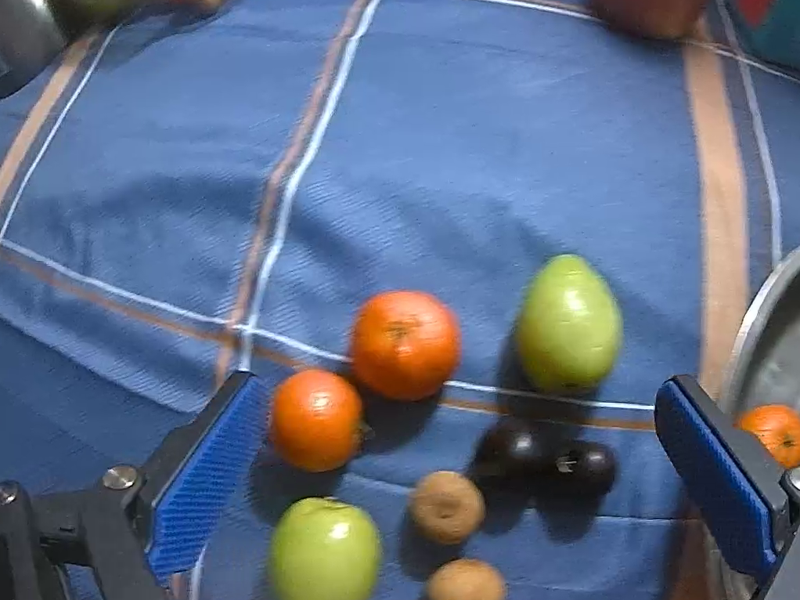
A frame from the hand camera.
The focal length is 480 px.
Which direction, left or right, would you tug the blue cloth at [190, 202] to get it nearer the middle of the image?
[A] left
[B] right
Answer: [B] right
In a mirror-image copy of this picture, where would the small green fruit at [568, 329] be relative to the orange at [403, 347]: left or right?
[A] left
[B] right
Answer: [A] left
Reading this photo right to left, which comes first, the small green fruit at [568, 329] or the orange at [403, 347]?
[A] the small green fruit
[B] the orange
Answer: [A] the small green fruit
